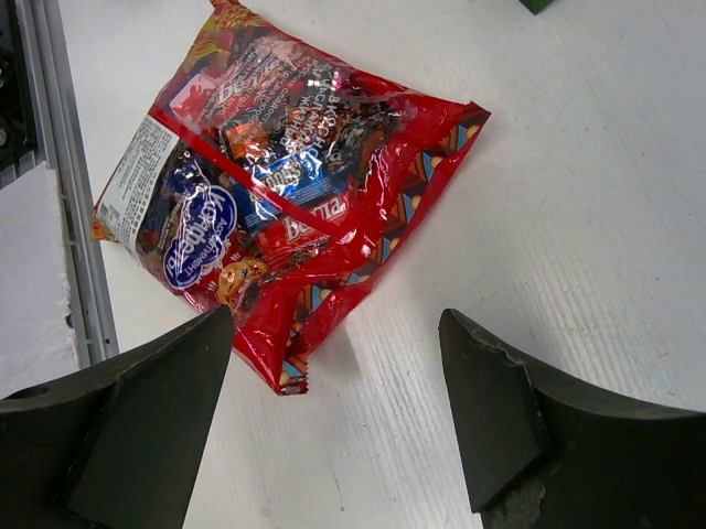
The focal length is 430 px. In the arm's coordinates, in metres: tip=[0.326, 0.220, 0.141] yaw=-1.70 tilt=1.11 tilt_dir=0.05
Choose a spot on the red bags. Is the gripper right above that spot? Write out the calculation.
Red bags: at (288, 187)
Where the gripper would land: (410, 334)
Error right in the picture ≈ -0.059 m
Error up in the picture ≈ 0.082 m
Picture right, in the arm's axes = (cos(yaw), sin(yaw)) = (cos(-1.70), sin(-1.70)) = (-0.129, -0.992)
Picture up, in the arm's axes = (-sin(yaw), cos(yaw)) = (0.992, -0.129)
Move = error right × picture right + error up × picture up = -0.059 × (-0.129, -0.992) + 0.082 × (0.992, -0.129) = (0.089, 0.048) m
Goal = tip + move = (0.326, 0.220) + (0.089, 0.048) = (0.415, 0.268) m
Length of the move = √(0.089² + 0.048²) = 0.101 m
Lined up (within 0.02 m)? 0.101 ≥ 0.02, so no
